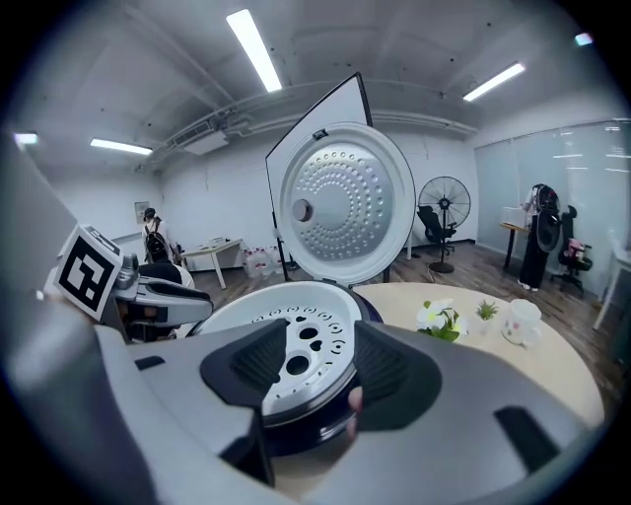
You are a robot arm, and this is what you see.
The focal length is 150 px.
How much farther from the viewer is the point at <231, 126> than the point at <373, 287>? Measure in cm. 138.6
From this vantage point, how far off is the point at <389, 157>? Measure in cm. 16.2
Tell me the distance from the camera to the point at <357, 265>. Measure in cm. 23.1
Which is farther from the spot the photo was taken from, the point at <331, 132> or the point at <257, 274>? point at <257, 274>
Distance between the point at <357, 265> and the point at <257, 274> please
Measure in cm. 293.1
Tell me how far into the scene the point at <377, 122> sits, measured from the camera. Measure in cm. 242.9
